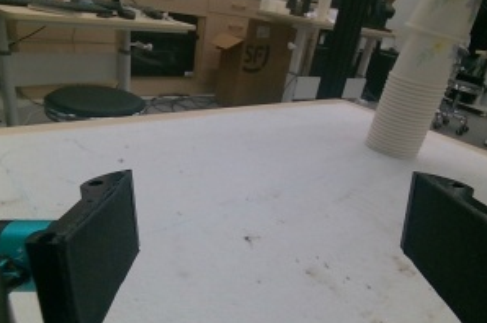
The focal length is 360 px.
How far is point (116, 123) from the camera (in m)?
0.421
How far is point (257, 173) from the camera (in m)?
0.360
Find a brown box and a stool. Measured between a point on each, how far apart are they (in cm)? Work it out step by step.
Brown box: at (257, 54), depth ≈ 258.1 cm
Stool: at (79, 101), depth ≈ 112.0 cm
Difference across the image ≈ 94.7 cm
Depth difference = 258.1 − 112.0 = 146.1 cm
Straight-line distance = √(difference across the image² + depth difference²) = √(94.7² + 146.1²) = 174.1 cm
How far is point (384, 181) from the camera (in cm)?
39.5
